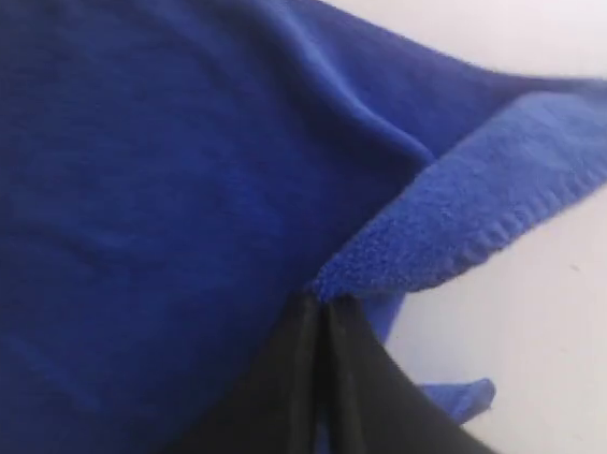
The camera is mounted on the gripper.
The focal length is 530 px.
Estimate the camera's range to the point at (263, 151). Report lengths in centimeters.
Roughly 20.5cm from the viewpoint.
Estimate the camera's range to the point at (606, 64). Report lengths in centimeters.
Roughly 22.2cm from the viewpoint.
Estimate the camera's range to the point at (218, 192). Report lengths in centimeters.
Roughly 20.4cm from the viewpoint.
